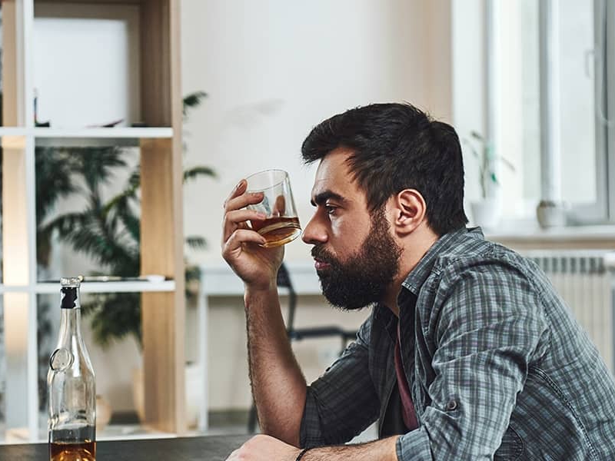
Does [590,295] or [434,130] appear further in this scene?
[590,295]

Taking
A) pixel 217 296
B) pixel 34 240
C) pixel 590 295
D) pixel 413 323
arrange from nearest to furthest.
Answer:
pixel 413 323 < pixel 34 240 < pixel 590 295 < pixel 217 296

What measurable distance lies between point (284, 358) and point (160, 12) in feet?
5.38

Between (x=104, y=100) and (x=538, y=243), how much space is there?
87.9 inches

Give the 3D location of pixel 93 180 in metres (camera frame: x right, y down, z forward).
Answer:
(-0.96, -0.22, 4.99)

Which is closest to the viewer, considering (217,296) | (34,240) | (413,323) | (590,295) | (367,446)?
(367,446)

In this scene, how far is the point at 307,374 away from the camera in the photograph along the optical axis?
18.4 feet

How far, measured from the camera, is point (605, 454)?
1370 mm

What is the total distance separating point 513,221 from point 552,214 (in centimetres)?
48

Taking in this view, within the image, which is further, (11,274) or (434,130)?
(11,274)

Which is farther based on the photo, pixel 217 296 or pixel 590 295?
pixel 217 296

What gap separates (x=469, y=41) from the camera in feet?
17.9

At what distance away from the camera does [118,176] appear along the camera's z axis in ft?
16.9

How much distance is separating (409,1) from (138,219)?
1.85 meters

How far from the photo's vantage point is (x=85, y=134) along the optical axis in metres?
2.98

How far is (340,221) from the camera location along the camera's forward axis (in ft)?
5.06

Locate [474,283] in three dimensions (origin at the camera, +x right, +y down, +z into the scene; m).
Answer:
(0.20, 0.06, 1.35)

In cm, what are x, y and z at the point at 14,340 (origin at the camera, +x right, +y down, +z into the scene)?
(-82, 31, 312)

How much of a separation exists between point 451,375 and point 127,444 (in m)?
0.56

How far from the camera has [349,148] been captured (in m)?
1.52

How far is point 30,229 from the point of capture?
2.96 meters

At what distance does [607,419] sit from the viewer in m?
1.38

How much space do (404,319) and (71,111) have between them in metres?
2.11
